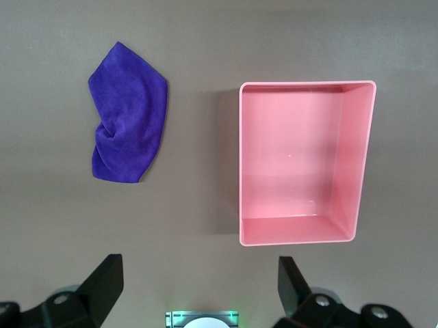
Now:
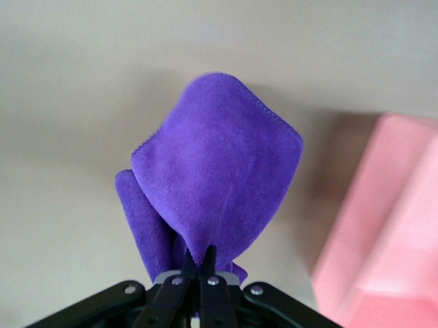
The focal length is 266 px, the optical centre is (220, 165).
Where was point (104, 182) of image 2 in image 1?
[86, 160]
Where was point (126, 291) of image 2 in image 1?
on the gripper
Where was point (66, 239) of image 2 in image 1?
[67, 206]
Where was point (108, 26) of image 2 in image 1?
[78, 68]
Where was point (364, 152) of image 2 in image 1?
[237, 114]
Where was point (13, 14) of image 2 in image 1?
[30, 70]
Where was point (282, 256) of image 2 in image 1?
[211, 197]
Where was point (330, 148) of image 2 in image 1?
[216, 115]
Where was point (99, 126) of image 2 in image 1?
[80, 124]
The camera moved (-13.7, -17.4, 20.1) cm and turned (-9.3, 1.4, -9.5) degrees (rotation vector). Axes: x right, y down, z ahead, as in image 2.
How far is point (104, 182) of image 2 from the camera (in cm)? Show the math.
Match in image 1: (86, 160)
Lens distortion: small
Without the rotation = (86, 160) rotated by (9.3, -1.4, 9.5) degrees = (81, 92)
Parallax in y = 92 − 182 = -90 px
Pixels from centre = 92 − 165 = -73 px
Depth = (focal length × move down − pixels from centre × move ahead) ÷ parallax = (266 × (-17.4) − (-73) × 20.1) ÷ (-90) = (-4628.4 − (-1467.3)) ÷ (-90) = -3161.1 ÷ (-90) = 35.1 cm
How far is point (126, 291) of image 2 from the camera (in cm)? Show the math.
Match in image 1: it moves with the camera, so can't triangulate
Depth ≈ 10.8 cm
